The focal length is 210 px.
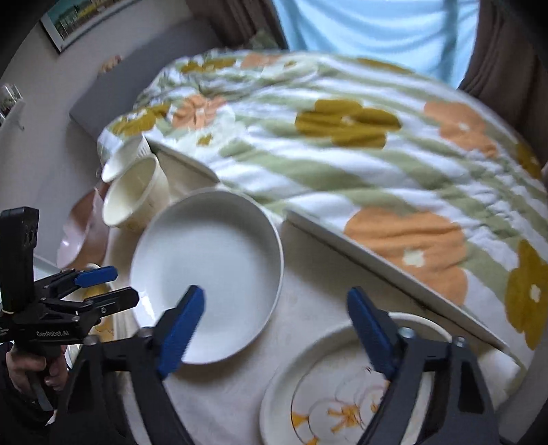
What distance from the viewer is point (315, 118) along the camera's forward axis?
20.38 inches

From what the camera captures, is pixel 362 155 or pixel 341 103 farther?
pixel 341 103

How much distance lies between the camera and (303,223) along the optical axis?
0.180m

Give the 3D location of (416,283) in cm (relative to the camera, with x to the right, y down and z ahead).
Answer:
(10.4, 3.7, 12.6)

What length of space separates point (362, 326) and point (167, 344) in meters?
0.083

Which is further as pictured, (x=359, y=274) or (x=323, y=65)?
(x=323, y=65)

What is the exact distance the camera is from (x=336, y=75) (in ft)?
1.954

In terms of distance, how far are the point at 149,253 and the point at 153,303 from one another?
0.193ft

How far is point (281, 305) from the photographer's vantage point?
6.99 inches

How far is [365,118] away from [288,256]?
0.497m

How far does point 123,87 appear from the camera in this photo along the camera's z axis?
2.279 ft

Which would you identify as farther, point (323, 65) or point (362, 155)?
point (323, 65)

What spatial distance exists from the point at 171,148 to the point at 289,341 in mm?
301

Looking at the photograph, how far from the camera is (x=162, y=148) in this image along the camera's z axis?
0.992 ft

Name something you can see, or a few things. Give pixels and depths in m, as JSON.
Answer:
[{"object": "flowered quilt", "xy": [343, 144], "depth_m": 0.455}, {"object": "small printed plate", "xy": [343, 394], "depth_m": 0.131}]

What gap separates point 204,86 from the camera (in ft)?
2.383

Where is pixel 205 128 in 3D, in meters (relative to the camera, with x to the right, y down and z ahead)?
(-0.242, -0.371, 0.647)

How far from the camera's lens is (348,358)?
0.473 feet
